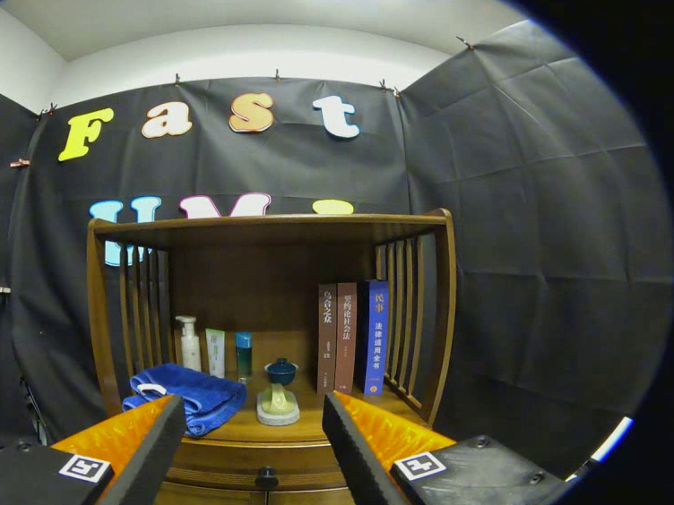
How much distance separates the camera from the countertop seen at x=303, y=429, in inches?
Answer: About 15.5 in.
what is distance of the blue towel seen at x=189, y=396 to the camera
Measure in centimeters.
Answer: About 37.2 cm.
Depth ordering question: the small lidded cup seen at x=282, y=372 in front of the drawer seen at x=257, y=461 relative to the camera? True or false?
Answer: False.
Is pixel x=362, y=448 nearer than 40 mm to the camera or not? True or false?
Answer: False.
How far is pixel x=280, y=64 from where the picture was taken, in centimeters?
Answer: About 127.2 cm.
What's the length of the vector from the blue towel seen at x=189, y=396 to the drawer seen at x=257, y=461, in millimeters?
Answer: About 168 mm.
